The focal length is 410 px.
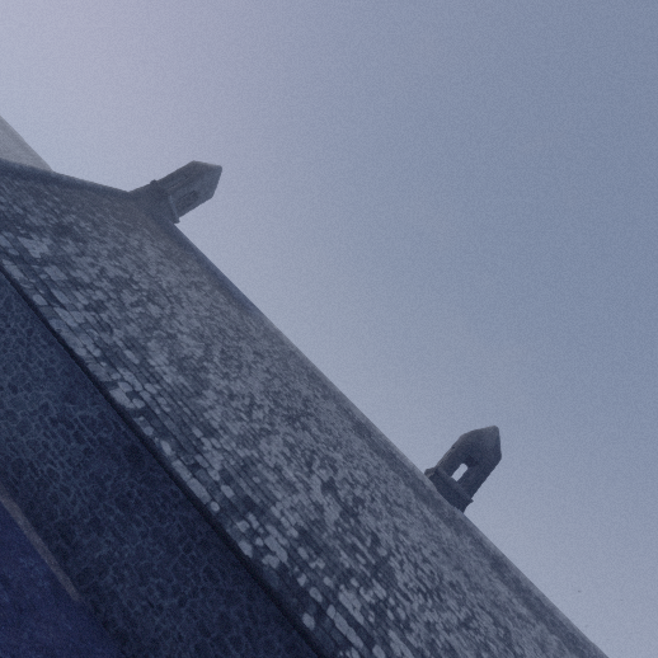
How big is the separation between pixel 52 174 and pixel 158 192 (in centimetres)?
454

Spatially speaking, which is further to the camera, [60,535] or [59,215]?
[59,215]

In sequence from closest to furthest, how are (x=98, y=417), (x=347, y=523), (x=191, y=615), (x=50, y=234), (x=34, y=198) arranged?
1. (x=191, y=615)
2. (x=98, y=417)
3. (x=347, y=523)
4. (x=50, y=234)
5. (x=34, y=198)

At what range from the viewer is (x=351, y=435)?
1574 centimetres

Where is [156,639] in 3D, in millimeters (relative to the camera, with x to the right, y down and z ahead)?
(-3565, 6436, 8238)

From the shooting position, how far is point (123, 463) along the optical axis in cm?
961

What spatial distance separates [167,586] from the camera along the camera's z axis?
8.65 metres

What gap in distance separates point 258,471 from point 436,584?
6.54 metres

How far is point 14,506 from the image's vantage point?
8.88 metres

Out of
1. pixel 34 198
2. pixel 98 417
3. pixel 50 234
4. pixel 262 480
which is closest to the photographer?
pixel 98 417

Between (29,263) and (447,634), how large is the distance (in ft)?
51.8

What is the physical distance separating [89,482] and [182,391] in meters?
3.18

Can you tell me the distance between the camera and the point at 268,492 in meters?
10.7

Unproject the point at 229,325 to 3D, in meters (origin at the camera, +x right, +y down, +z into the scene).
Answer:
(-3.96, -0.10, 16.16)

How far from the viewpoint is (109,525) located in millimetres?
9033

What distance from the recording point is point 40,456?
9484 millimetres

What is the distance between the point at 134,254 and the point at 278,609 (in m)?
13.2

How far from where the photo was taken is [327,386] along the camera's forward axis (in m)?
17.4

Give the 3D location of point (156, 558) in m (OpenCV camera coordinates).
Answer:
(-3.81, 5.08, 8.85)

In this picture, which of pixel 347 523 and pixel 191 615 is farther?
pixel 347 523

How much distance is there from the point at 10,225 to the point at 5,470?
7743 millimetres

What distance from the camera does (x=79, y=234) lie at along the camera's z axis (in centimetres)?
1467

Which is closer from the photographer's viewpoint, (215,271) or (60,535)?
(60,535)
